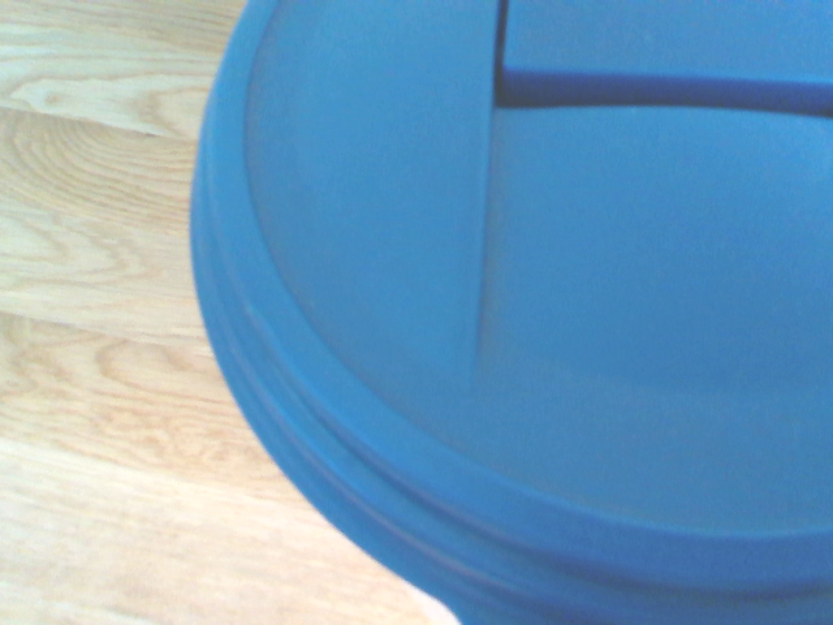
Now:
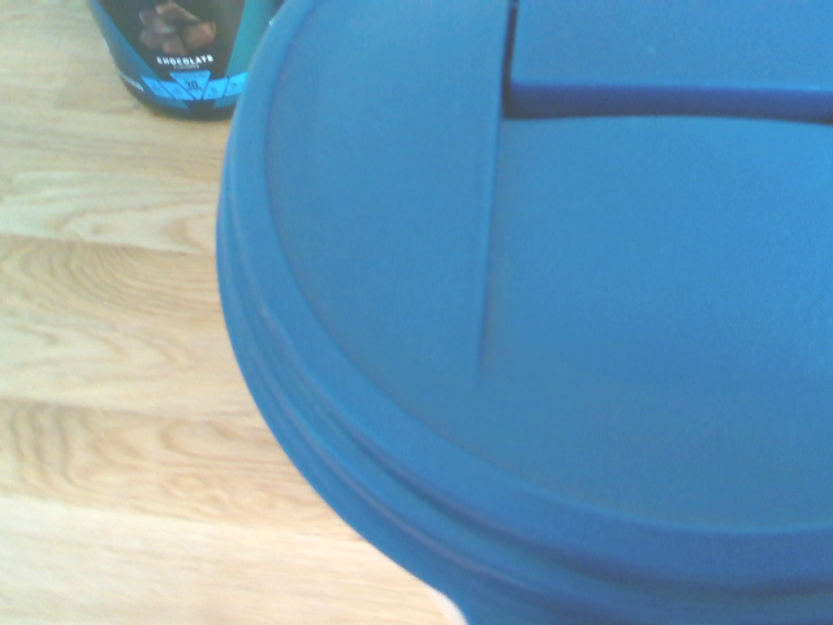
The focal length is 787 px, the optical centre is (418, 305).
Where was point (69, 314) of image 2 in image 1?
[7, 198]
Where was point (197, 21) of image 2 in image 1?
out of view
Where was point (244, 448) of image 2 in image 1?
[195, 382]
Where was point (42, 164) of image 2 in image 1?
out of view
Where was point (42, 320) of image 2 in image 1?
out of view
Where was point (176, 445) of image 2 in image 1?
[114, 371]
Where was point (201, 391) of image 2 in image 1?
[152, 306]
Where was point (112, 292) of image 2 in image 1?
[60, 175]
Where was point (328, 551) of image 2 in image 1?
[284, 521]
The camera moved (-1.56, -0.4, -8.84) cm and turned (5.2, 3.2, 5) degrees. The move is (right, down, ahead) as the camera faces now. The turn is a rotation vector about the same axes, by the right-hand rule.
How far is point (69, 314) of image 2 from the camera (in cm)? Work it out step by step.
Match in image 1: (7, 198)
Lens distortion: small
Without the rotation = (7, 198) rotated by (-5.2, -3.2, -5) degrees = (-53, 307)
Parallax in x = -53 - 69 = -122 px
Pixels from centre = -53 - 418 = -471 px
Depth = (focal length * move right - pixels from centre * move ahead) / parallax = (787 * (-1.56) - (-471) * (-8.84)) / (-122) = (-1227.72 - 4163.64) / (-122) = -5391.36 / (-122) = 44.2 cm
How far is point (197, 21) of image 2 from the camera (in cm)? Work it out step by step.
Match in image 1: out of view, so can't triangulate
Depth ≈ 46.5 cm
